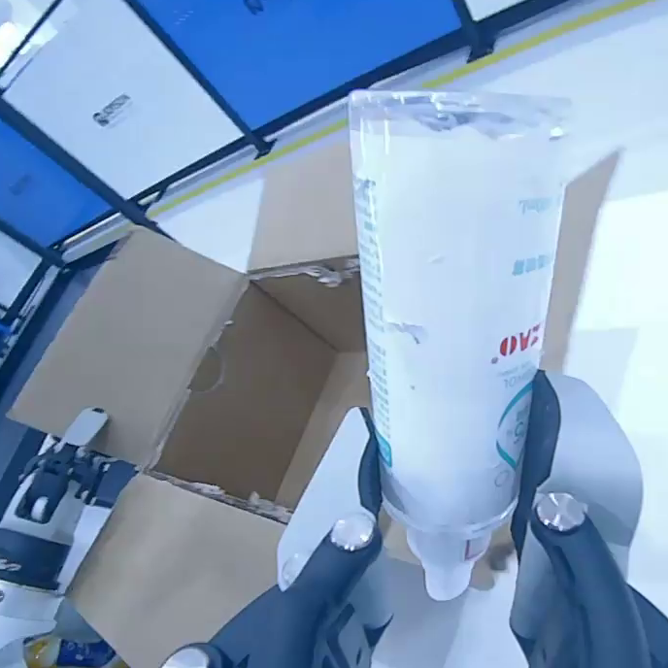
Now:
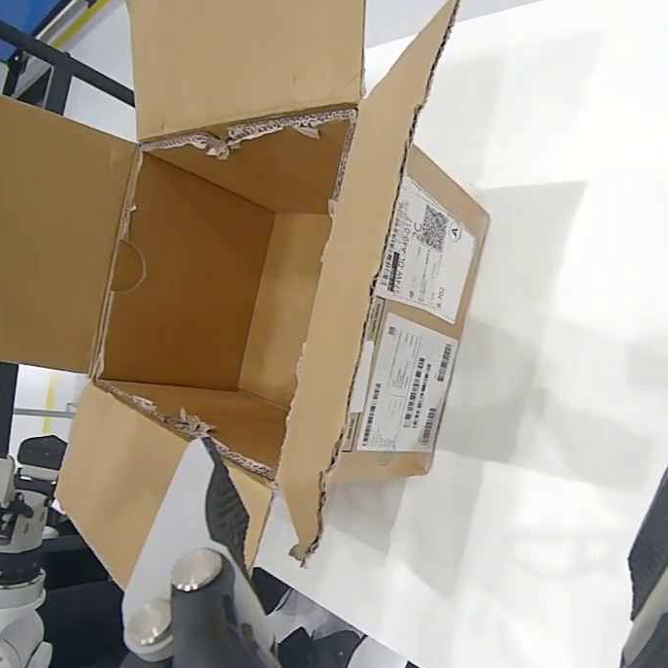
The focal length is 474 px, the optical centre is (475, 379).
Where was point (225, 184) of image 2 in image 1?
[307, 320]
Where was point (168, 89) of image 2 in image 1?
[293, 233]
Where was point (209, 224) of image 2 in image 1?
[283, 351]
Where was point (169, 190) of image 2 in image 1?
[261, 315]
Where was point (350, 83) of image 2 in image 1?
hidden
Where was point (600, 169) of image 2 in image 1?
[648, 311]
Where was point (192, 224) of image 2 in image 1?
[270, 348]
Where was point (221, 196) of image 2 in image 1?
[298, 330]
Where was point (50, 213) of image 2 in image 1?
[157, 313]
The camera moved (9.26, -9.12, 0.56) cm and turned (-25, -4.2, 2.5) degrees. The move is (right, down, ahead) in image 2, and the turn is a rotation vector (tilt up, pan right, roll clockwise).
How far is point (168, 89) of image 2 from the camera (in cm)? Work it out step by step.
In image 1: (293, 233)
Lens distortion: too large to triangulate
Estimated depth ≈ 37.3 cm
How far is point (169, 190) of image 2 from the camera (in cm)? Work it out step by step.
In image 1: (261, 315)
Lens distortion: too large to triangulate
Estimated depth ≈ 45.8 cm
